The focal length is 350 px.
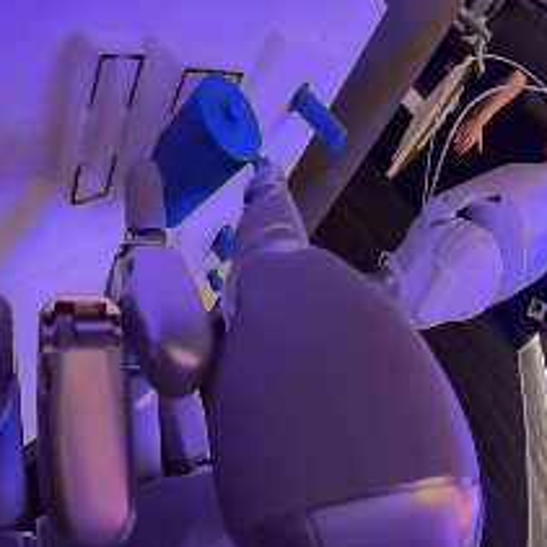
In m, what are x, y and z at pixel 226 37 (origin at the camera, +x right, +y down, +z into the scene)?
(-0.020, -0.090, 0.151)

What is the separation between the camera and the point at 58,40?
0.086m

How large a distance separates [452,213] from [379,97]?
0.699 feet

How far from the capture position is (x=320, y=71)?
255mm

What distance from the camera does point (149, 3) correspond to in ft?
0.346

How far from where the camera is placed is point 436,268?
1.050 ft

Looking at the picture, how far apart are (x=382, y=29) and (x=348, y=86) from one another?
61mm

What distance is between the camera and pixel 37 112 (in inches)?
3.75

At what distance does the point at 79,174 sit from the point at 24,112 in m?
0.030

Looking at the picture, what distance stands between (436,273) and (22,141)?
0.332m

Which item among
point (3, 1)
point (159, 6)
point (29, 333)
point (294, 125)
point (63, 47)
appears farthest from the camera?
point (294, 125)

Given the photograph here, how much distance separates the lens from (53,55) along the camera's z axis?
8.8 cm

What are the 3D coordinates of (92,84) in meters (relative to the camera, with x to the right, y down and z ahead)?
(-0.057, -0.050, 0.096)

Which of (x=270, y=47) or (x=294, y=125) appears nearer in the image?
(x=270, y=47)

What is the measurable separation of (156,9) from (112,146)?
1.81 inches

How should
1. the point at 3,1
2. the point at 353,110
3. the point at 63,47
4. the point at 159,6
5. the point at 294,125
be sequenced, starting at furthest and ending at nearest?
1. the point at 353,110
2. the point at 294,125
3. the point at 159,6
4. the point at 63,47
5. the point at 3,1

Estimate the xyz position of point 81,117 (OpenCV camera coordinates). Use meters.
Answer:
(-0.065, -0.044, 0.103)

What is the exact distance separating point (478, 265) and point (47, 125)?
352mm

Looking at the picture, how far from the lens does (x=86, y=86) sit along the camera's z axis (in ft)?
0.319

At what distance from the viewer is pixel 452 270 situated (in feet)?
1.040

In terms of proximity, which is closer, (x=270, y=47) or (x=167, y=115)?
(x=167, y=115)

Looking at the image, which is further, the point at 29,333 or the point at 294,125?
the point at 294,125

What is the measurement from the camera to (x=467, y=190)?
13.79 inches
